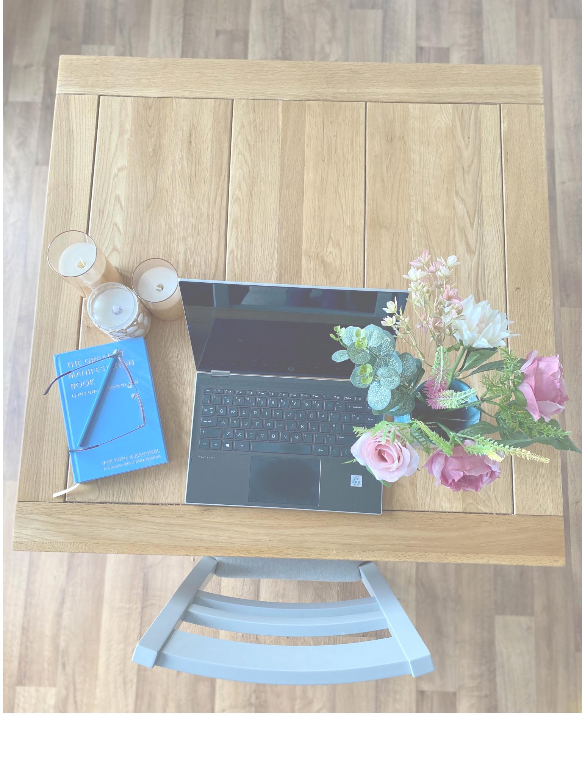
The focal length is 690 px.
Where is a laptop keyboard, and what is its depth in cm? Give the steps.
Pixel: (282, 422)
Endpoints: (201, 419), (375, 424)
Apparent size = √((375 - 201)² + (424 - 419)²) = 174 px
Real size ≈ 26.4 cm
Depth = focal length · real size / apparent size = 690 · 26.4 / 174 = 104.7 cm
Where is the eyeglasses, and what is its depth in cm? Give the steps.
Pixel: (97, 401)
Endpoints: (93, 449), (116, 350)
Apparent size = √((116 - 93)² + (449 - 350)²) = 102 px
Real size ≈ 15.6 cm
Depth = focal length · real size / apparent size = 690 · 15.6 / 102 = 105.5 cm
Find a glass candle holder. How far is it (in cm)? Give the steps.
Pixel: (81, 262)
Endpoints: (52, 240), (120, 282)
Apparent size = √((120 - 52)² + (282 - 240)²) = 80 px
Real size ≈ 12.0 cm
Depth = focal length · real size / apparent size = 690 · 12.0 / 80 = 103.5 cm
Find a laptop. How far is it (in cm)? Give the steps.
Pixel: (278, 396)
Endpoints: (266, 284), (287, 507)
Apparent size = √((287 - 266)² + (507 - 284)²) = 224 px
Real size ≈ 33.7 cm
Depth = focal length · real size / apparent size = 690 · 33.7 / 224 = 103.8 cm
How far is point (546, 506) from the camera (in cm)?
102.8
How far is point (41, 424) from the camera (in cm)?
105.0
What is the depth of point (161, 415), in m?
1.06
